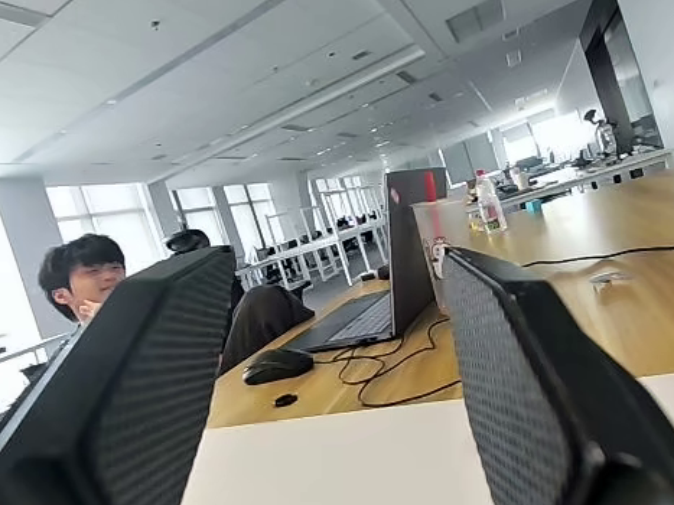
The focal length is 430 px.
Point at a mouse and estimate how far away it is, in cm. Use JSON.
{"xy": [280, 364], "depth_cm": 62.8}
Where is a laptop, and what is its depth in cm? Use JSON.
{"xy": [344, 332], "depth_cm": 72.0}
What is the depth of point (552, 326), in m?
0.063
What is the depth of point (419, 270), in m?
0.669
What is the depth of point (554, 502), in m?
0.053
